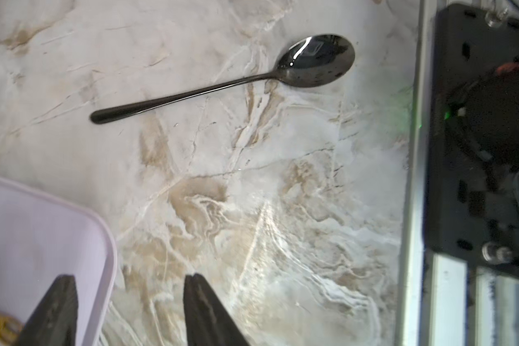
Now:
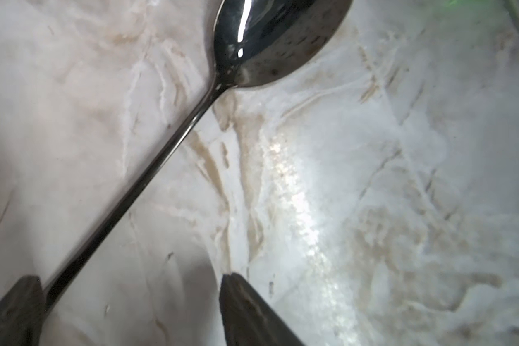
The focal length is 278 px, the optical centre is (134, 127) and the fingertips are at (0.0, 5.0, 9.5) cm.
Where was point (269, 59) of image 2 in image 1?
[299, 74]
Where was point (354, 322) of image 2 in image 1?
[273, 197]
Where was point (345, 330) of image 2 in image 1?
[268, 197]
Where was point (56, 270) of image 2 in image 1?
[163, 95]
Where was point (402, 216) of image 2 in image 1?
[318, 173]
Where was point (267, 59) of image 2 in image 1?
[299, 74]
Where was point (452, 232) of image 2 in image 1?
[335, 193]
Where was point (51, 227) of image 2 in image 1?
[171, 80]
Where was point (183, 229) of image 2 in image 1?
[225, 117]
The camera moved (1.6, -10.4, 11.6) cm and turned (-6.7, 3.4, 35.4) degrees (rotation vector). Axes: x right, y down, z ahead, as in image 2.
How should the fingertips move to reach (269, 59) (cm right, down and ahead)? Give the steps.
Match in image 1: (299, 74)
Lens distortion: small
Corrected for the turn = (299, 74) rotated by (6.7, -3.4, -35.4) degrees = (214, -41)
Shift in y = -41 - 59 = -100 px
Pixels from centre = -41 - 127 = -168 px
Depth = (focal length · move down - pixels from centre · move ahead) / shift = (278 · (-10.4) - (-168) · 11.6) / (-100) = (-2891.2 - (-1948.8)) / (-100) = -942.4 / (-100) = 9.4 cm
Right of the camera = (x - centre x) · depth / focal length = (269 - 134) · 9.4 / 278 = 4.6 cm
Down from the camera = (y - centre y) · depth / focal length = (59 - 127) · 9.4 / 278 = -2.3 cm
From the fingertips = (right, down, depth) - fingertips = (4.6, -2.3, 9.4) - (0.0, 5.0, 9.5) = (4.6, -7.3, -0.1) cm
If I closed now, would that point be between the fingertips? no
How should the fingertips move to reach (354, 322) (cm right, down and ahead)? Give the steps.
Match in image 1: (273, 197)
Lens distortion: small
Corrected for the turn = (273, 197) rotated by (6.7, -3.4, -35.4) degrees = (258, 79)
Shift in y = 79 - 322 = -243 px
Pixels from centre = 79 - 127 = -48 px
Depth = (focal length · move down - pixels from centre · move ahead) / shift = (278 · (-10.4) - (-48) · 11.6) / (-243) = (-2891.2 - (-556.8)) / (-243) = -2334.4 / (-243) = 9.6 cm
Right of the camera ≈ 7.6 cm
Down from the camera ≈ 6.3 cm
From the fingertips = (right, down, depth) - fingertips = (7.6, 6.3, 9.6) - (0.0, 5.0, 9.5) = (7.6, 1.3, 0.1) cm
If I closed now, would that point be between the fingertips? no
